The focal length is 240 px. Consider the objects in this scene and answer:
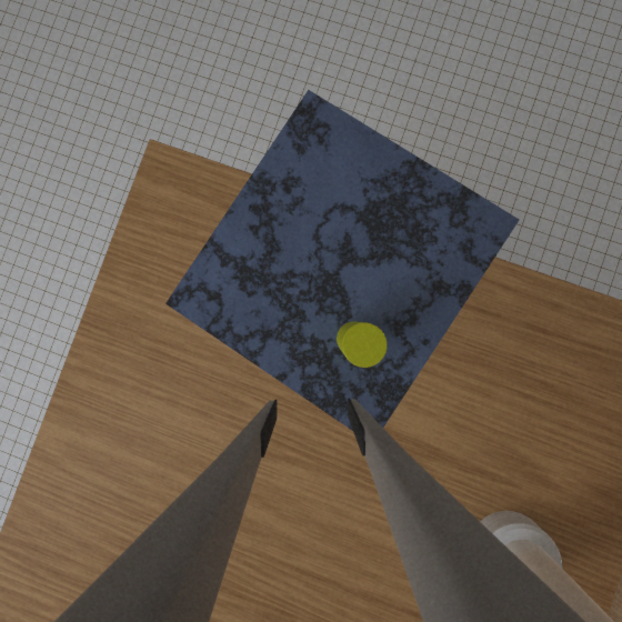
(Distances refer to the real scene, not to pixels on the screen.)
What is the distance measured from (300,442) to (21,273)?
1369 millimetres

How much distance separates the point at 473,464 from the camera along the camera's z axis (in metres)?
0.288

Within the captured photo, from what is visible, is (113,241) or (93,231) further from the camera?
(93,231)

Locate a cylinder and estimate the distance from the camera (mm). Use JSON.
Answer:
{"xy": [362, 343], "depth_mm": 226}

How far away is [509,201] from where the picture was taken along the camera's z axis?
36.02 inches

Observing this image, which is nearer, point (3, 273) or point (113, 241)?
point (113, 241)

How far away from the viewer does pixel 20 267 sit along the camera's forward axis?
96.3 centimetres

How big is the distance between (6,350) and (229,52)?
4.906ft

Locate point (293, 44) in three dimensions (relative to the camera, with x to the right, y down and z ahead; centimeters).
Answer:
(-6.9, -106.8, 95.7)

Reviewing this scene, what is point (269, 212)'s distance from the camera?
30.4cm

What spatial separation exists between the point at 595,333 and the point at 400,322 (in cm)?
23.4

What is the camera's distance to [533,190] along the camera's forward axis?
0.913m

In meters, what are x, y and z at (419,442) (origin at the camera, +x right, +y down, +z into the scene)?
(0.132, 0.160, 0.291)

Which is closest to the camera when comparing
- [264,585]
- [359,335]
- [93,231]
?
[359,335]

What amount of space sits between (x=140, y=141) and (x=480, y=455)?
4.633ft

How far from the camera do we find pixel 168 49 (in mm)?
972

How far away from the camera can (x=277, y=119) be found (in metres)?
0.950

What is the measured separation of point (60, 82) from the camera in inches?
38.63
